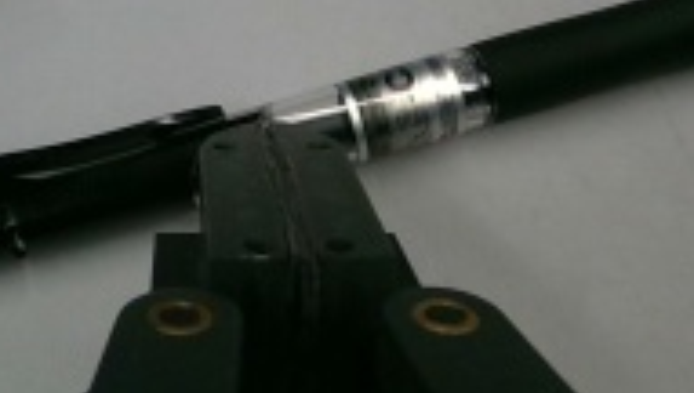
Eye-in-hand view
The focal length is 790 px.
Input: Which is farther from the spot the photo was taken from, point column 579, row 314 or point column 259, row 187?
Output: Point column 579, row 314
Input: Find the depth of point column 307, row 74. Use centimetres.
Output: 12.4 centimeters
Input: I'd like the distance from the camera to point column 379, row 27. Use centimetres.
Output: 12.7 centimeters
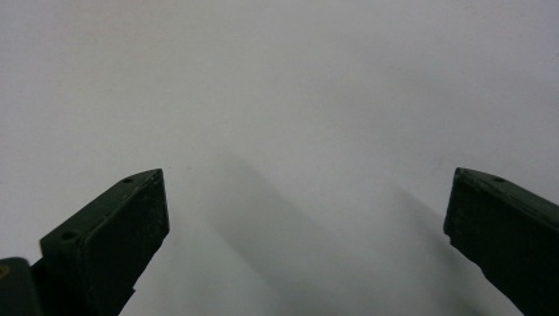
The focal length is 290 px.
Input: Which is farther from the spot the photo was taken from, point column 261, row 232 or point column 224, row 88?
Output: Point column 224, row 88
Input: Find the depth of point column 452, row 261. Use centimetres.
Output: 10.3 centimeters
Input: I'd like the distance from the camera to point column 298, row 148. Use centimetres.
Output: 12.8 centimeters
